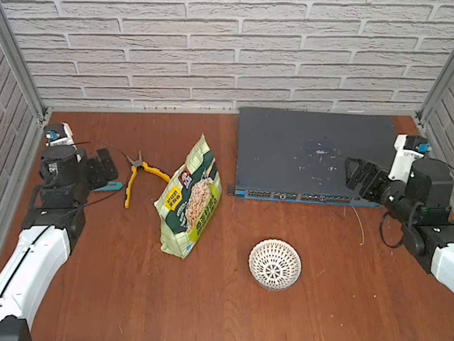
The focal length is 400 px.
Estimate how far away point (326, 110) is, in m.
1.27
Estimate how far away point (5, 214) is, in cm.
106.6
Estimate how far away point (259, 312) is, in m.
0.86
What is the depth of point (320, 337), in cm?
83.2
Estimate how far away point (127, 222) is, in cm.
99.5
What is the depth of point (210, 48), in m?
1.10
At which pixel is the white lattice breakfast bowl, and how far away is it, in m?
(274, 264), 0.915 m
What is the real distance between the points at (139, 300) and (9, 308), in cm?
45.6
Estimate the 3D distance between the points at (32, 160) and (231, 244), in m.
0.61
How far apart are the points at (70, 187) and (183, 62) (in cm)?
58.4
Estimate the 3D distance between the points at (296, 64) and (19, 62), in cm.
76.5
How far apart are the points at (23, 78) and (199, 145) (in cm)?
59.6
